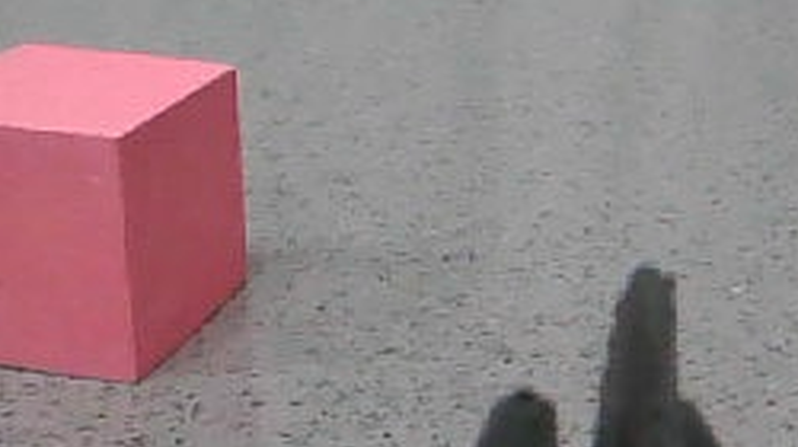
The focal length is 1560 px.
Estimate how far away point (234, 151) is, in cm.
40.1
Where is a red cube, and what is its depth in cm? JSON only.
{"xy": [59, 177], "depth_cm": 35.0}
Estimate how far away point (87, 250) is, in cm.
35.5
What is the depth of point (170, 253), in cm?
37.4
